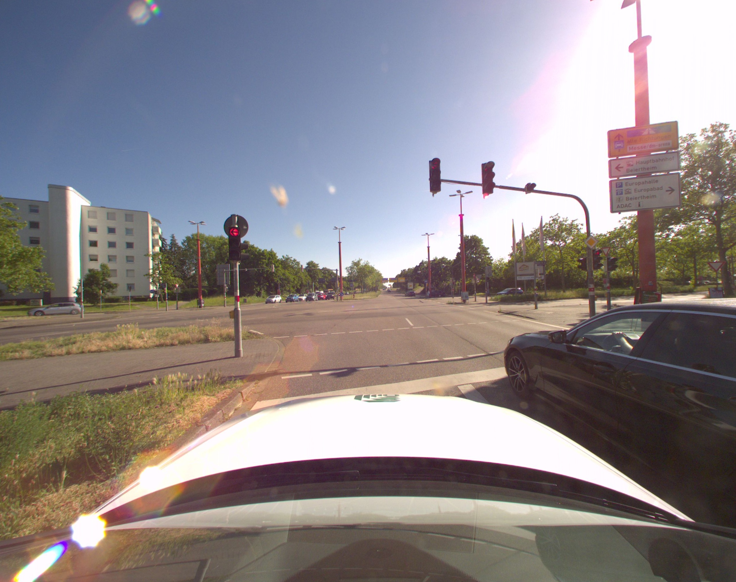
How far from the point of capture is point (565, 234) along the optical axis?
36.9 metres

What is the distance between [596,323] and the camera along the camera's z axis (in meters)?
2.93

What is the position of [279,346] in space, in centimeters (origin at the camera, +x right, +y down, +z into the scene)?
(-280, 168, 822)

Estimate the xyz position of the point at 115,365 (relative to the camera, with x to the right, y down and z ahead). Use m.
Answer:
(-5.95, 1.74, 6.36)

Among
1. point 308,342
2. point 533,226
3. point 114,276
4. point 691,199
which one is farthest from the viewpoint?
point 114,276

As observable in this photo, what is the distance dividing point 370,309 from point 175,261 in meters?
80.3

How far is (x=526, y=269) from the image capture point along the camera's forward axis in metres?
34.2

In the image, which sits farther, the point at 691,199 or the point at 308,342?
the point at 691,199

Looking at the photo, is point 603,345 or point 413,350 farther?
point 413,350

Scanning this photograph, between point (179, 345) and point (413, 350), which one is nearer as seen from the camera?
point (413, 350)

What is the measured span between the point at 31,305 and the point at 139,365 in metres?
59.6

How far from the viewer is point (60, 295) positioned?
4753cm

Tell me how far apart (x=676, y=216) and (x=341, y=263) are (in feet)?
131

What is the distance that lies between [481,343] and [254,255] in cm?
6551

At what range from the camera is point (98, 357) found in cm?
743

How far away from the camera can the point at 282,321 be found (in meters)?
15.0

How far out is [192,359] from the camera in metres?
6.75

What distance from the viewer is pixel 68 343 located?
8.39 m

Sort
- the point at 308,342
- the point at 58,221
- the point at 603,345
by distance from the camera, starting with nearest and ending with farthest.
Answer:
the point at 603,345 < the point at 308,342 < the point at 58,221

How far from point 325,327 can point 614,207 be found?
11761 mm

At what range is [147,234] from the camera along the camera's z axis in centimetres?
5711

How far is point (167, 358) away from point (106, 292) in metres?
54.0

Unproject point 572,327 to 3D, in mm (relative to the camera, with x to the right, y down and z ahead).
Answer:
(2189, 417, 3033)
